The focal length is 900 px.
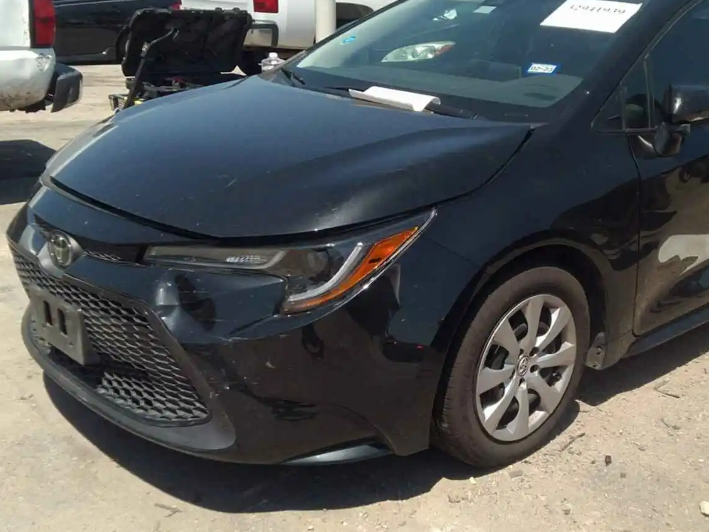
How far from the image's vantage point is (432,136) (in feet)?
9.78

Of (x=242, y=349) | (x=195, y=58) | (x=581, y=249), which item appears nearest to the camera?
(x=242, y=349)

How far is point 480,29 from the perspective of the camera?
12.4 ft

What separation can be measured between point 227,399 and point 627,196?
61.8 inches

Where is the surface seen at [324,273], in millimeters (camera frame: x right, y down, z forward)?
(-83, 20, 2573)

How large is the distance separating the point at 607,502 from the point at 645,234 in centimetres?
98

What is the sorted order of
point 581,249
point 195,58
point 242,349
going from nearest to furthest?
1. point 242,349
2. point 581,249
3. point 195,58

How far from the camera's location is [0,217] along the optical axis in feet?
19.5

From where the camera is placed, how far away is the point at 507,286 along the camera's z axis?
284 centimetres

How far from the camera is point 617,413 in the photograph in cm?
352

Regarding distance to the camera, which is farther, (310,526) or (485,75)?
(485,75)

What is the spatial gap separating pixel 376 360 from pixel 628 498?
1.06 m

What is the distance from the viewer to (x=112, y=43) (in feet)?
41.9

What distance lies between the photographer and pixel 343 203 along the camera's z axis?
8.63ft

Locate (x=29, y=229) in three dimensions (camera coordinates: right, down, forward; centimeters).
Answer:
(-110, -13, 319)

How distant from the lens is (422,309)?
2.63 m

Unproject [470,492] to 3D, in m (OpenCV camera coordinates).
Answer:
(0.39, 0.76, 3.01)

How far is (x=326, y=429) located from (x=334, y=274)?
0.46 metres

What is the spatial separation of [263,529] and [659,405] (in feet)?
5.65

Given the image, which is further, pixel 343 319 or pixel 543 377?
pixel 543 377

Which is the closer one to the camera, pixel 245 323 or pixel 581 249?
pixel 245 323

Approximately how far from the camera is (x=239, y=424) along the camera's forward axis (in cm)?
262

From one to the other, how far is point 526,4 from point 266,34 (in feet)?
23.4
